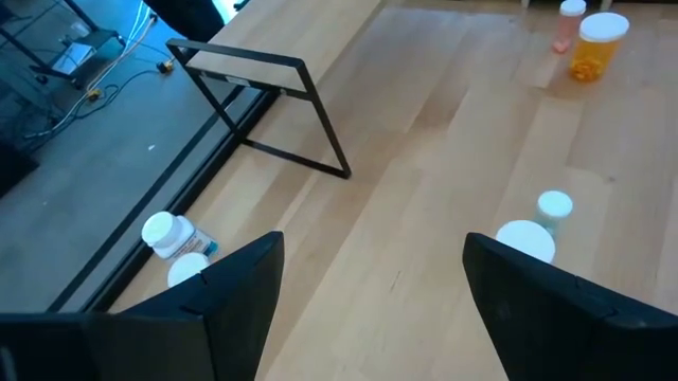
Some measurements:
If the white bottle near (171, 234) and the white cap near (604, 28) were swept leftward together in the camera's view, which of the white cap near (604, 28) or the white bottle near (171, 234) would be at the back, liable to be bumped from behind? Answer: the white cap
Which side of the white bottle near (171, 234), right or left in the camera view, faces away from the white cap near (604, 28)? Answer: left
